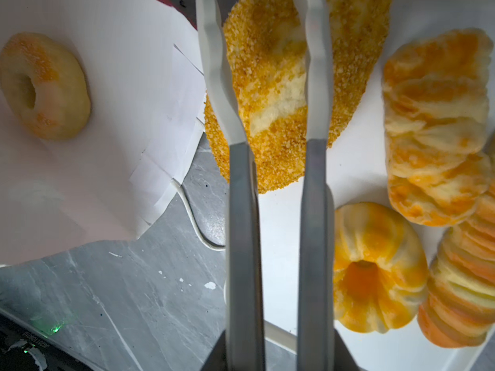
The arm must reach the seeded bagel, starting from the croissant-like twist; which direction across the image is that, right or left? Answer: Left.
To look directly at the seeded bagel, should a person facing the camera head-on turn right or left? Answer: Right.
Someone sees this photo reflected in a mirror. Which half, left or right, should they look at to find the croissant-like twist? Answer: Left.
